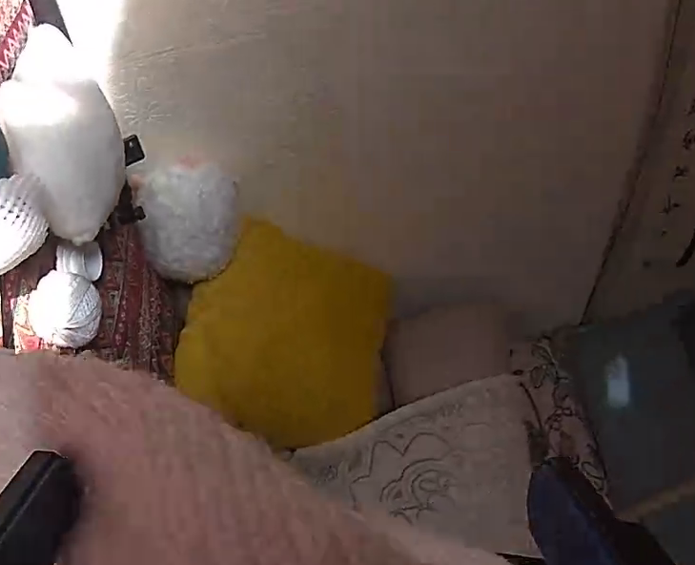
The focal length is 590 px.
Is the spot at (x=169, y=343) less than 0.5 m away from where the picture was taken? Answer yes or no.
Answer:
no
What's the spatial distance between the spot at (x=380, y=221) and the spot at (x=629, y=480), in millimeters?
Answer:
783 mm
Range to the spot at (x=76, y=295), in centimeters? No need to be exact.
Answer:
45 cm
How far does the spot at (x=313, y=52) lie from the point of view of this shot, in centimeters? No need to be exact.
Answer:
71 cm
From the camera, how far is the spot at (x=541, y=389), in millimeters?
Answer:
1134 mm
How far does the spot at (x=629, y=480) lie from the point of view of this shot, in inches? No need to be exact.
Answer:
44 in
